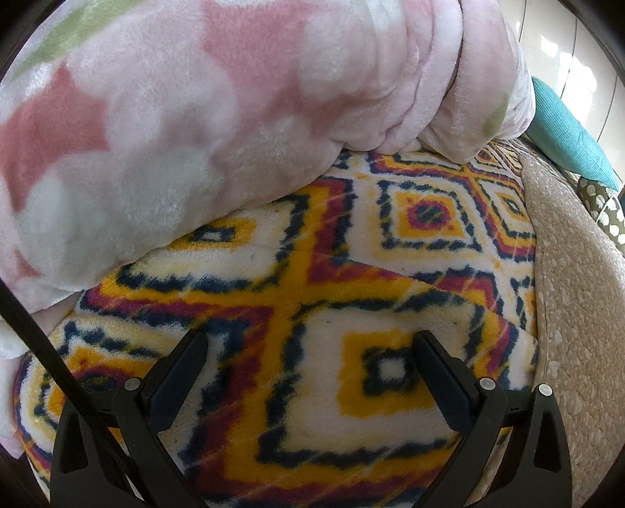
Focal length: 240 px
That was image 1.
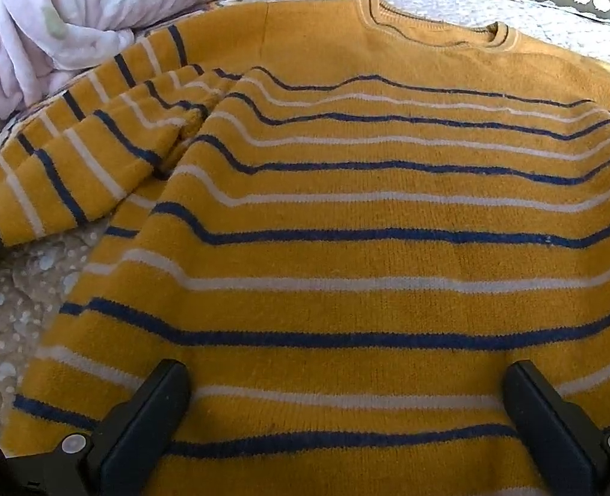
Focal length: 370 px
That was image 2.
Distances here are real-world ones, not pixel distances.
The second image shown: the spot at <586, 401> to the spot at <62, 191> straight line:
0.227 meters.
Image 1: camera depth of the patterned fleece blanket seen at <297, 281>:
0.118 meters.
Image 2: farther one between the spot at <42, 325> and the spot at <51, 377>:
The spot at <42, 325>.
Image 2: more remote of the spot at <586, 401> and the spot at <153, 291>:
The spot at <153, 291>.
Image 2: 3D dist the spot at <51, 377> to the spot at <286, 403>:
0.075 meters.
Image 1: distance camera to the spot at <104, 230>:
0.068 meters.
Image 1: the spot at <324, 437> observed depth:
0.081 meters.
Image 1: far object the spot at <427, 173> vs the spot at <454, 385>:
The spot at <427, 173>.
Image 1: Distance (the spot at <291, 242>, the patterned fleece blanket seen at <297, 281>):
0.030 meters.
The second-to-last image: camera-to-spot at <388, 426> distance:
0.083 meters.
